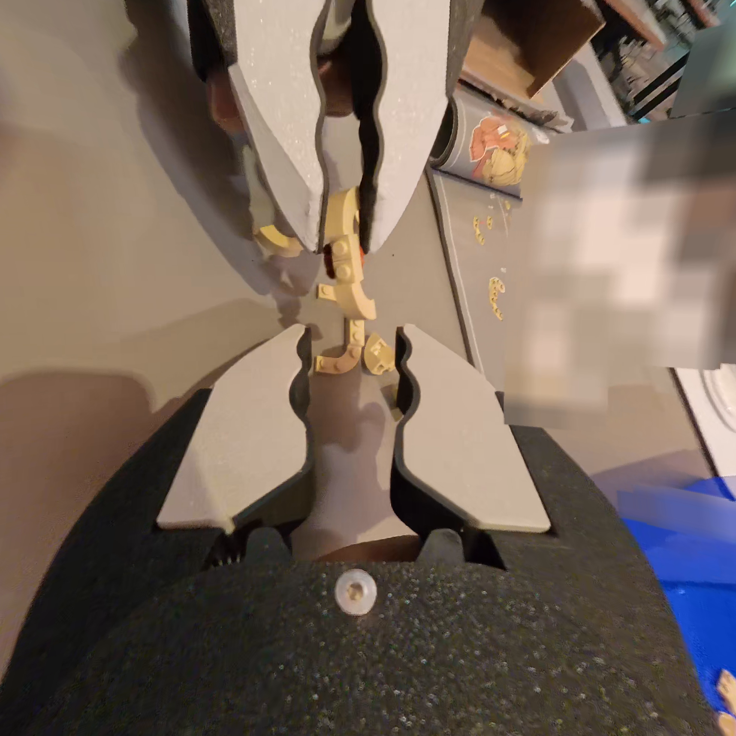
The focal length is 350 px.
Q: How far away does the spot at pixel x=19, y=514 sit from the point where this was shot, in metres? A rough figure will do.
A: 0.10 m
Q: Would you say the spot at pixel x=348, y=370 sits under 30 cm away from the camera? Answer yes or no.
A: yes
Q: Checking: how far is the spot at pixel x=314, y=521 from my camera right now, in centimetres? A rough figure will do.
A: 15 cm
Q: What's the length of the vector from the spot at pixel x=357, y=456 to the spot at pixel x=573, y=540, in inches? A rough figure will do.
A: 4 in
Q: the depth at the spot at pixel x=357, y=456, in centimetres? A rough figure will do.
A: 16 cm
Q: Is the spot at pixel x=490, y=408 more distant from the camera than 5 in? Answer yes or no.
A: no
